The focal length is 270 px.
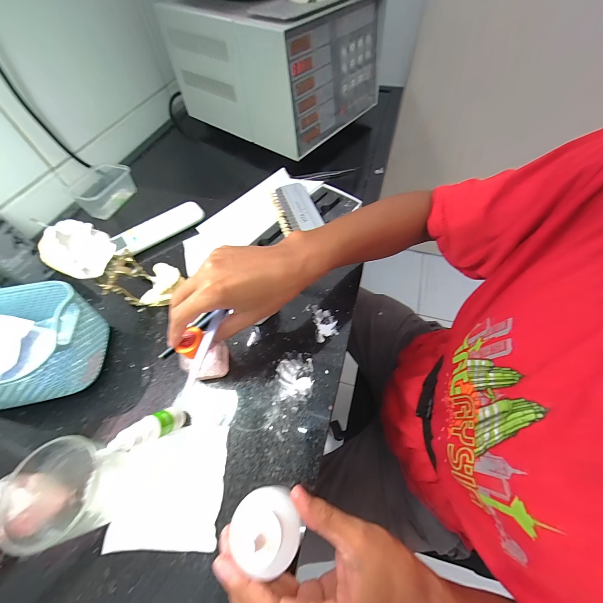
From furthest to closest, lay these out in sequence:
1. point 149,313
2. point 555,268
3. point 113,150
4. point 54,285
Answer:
point 113,150, point 149,313, point 54,285, point 555,268

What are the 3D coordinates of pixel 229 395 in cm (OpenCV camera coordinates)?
(-8.5, 11.0, 31.2)

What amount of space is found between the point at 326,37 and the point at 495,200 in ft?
1.615

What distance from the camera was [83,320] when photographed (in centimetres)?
31.0

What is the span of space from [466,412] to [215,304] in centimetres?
28.7

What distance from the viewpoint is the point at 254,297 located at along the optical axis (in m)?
0.244

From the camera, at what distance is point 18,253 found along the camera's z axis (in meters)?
0.395

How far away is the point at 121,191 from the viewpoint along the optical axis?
548 mm

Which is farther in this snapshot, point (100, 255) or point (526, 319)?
point (100, 255)

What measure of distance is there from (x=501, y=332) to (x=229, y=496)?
0.306 metres

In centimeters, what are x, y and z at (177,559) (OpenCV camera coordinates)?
(-11.1, 23.1, 23.9)

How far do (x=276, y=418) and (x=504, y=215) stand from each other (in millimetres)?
321

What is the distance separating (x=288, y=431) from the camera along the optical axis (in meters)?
0.293

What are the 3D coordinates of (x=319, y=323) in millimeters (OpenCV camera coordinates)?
(25, 30, 362)

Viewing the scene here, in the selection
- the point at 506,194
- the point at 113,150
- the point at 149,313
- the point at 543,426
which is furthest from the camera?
the point at 113,150

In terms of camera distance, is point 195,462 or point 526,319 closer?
point 526,319

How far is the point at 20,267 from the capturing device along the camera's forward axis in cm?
39.9

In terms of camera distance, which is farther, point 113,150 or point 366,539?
point 113,150

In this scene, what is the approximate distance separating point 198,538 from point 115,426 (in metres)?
0.150

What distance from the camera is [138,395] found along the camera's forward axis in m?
0.321

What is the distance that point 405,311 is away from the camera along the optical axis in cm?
64.0

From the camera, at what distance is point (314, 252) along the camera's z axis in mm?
268

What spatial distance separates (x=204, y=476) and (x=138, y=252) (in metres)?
0.344
